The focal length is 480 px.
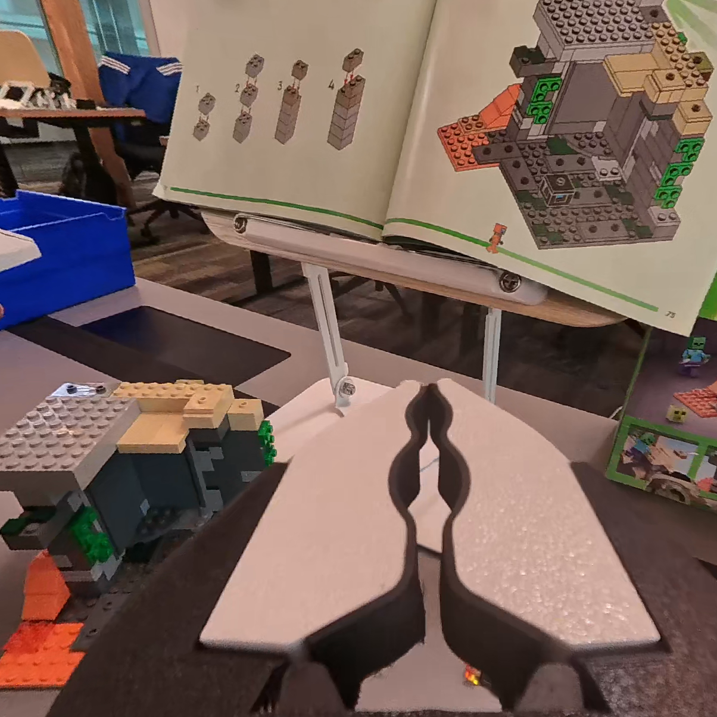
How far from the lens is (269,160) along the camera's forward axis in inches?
12.51

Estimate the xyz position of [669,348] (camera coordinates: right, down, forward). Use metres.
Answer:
(0.209, -0.006, 0.296)

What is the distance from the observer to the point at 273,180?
314mm

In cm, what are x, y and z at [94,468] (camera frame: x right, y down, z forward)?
(-12.7, 5.7, 25.4)

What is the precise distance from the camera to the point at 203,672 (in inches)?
2.35

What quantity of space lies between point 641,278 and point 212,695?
9.06 inches

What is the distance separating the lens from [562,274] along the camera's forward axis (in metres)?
0.222

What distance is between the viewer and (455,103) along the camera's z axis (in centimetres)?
24.7

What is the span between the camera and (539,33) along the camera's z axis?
0.758 feet

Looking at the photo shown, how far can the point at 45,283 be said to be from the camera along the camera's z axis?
652 millimetres

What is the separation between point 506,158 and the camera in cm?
23.2

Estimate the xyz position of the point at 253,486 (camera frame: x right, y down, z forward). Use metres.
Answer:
(-0.019, 0.025, 0.092)

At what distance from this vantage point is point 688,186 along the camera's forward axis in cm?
20.8
